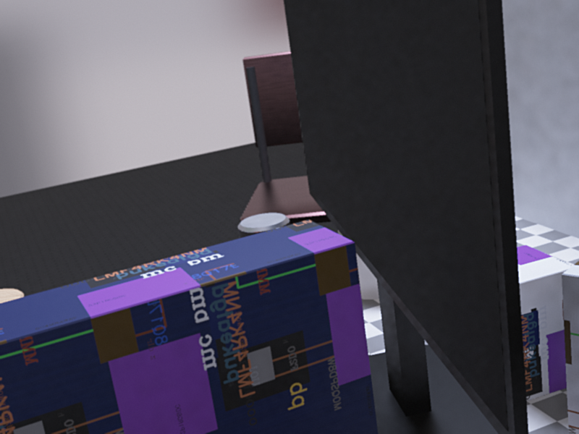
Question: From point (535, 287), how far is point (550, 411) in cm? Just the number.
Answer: 11.6

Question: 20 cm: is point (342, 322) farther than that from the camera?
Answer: Yes

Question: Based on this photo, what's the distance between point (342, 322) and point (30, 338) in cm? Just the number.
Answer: 16.6

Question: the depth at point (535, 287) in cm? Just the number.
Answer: 75.7

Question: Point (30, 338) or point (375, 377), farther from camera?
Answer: point (375, 377)

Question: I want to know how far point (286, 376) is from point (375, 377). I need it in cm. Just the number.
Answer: 41.8

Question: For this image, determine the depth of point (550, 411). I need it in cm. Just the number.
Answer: 76.3

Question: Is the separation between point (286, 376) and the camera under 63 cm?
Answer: Yes

